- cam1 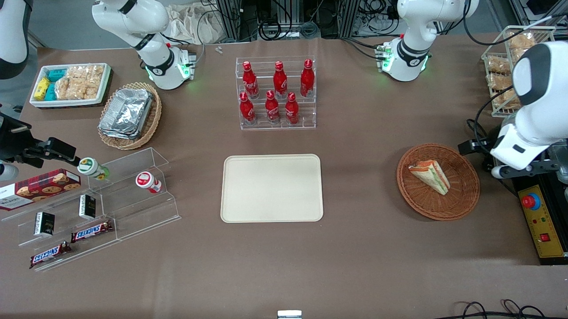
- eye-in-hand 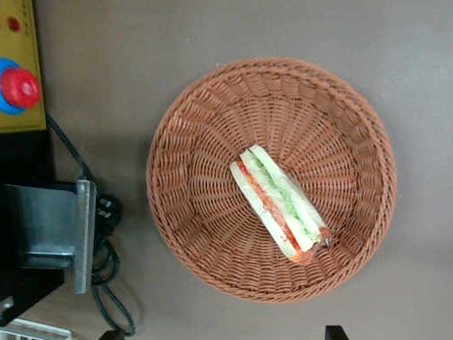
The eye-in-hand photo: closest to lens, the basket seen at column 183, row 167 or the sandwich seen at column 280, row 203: The sandwich.
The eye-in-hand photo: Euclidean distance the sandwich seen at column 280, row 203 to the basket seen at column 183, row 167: 5.9 inches.
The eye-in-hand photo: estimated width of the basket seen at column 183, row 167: 11.4 inches.
